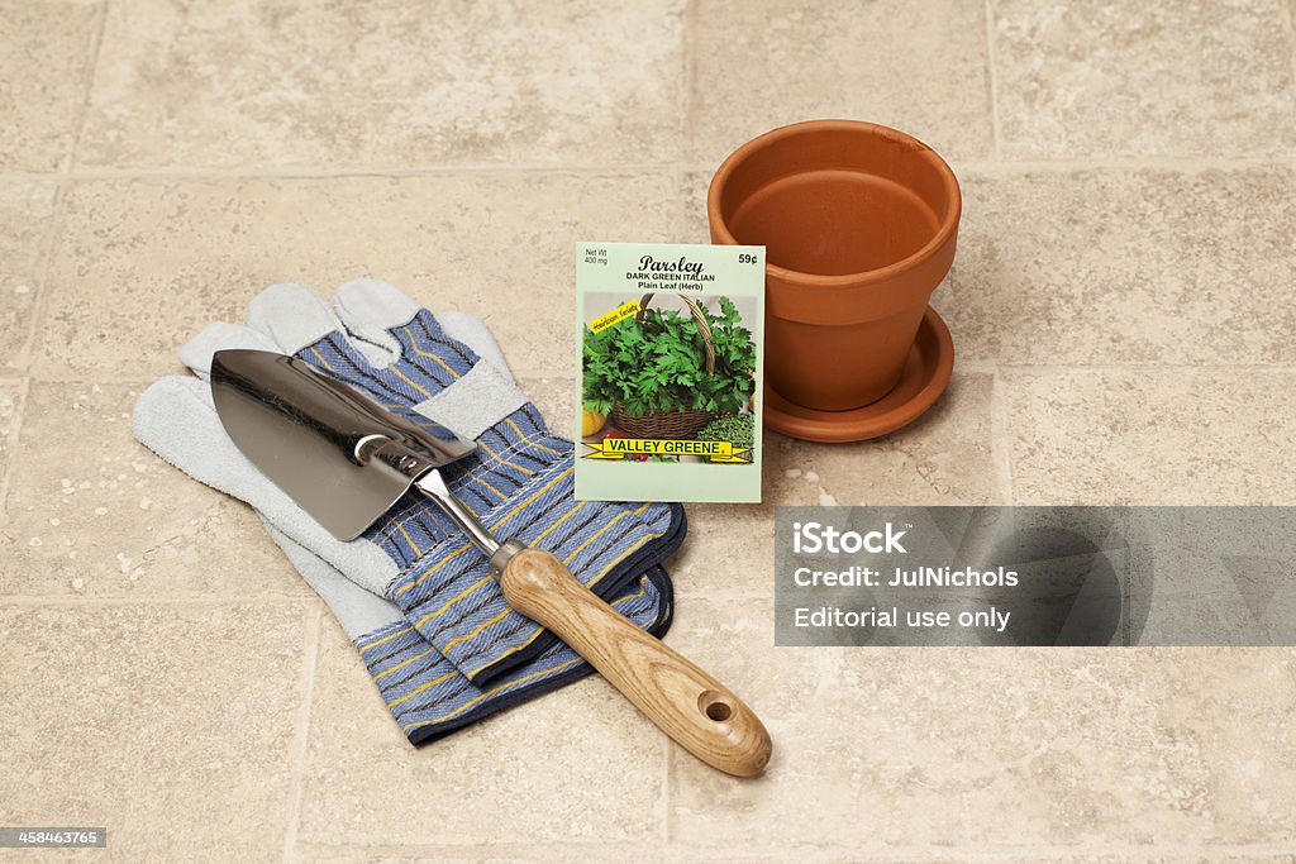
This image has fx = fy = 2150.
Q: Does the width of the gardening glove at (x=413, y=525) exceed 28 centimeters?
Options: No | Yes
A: No
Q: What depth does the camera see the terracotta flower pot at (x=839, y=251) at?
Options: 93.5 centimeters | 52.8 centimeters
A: 93.5 centimeters
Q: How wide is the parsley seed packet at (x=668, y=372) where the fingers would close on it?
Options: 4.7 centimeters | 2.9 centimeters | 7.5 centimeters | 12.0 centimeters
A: 7.5 centimeters
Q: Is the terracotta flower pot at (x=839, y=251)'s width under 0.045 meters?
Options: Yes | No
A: No
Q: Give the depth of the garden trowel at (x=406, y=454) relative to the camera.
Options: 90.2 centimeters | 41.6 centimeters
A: 90.2 centimeters
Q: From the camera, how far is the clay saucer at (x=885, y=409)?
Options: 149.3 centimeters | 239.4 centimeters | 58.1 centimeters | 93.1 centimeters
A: 93.1 centimeters
